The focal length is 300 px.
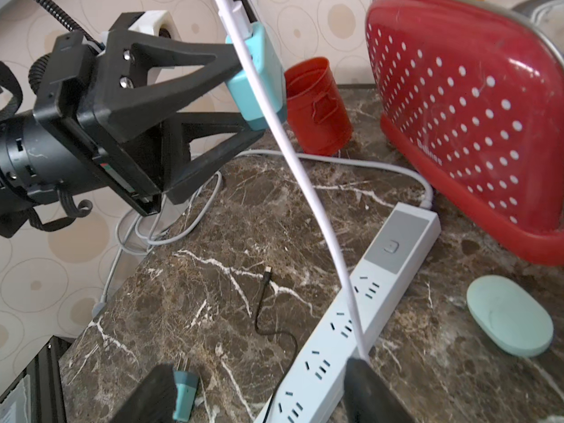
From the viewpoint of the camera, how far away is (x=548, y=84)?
0.184 m

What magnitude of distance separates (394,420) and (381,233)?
0.279 meters

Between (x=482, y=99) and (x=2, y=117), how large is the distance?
1.049 ft

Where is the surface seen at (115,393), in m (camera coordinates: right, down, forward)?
(-0.241, 0.245, 0.421)

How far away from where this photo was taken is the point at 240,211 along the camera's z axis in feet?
1.735

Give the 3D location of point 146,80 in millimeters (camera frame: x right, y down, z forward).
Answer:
(-80, -72, 169)

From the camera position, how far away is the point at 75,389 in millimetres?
466

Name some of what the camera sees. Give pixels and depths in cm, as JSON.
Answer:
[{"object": "teal charger adapter", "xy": [270, 75], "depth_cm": 17.3}, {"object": "pale teal oval case", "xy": [508, 316], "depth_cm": 25.0}, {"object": "white power strip", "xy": [342, 333], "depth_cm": 29.4}]

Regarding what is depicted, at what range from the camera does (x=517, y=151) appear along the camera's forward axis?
0.720 feet

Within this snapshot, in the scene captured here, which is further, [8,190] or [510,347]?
[510,347]

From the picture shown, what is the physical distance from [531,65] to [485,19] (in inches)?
1.70

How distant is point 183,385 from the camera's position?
34.7 cm

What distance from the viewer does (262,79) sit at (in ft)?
0.542

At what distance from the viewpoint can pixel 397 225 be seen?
33.4 cm

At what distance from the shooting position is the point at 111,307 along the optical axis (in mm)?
547

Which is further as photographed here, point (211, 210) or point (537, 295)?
point (211, 210)

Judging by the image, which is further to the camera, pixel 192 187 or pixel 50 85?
pixel 192 187

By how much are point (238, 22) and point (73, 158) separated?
0.397 feet
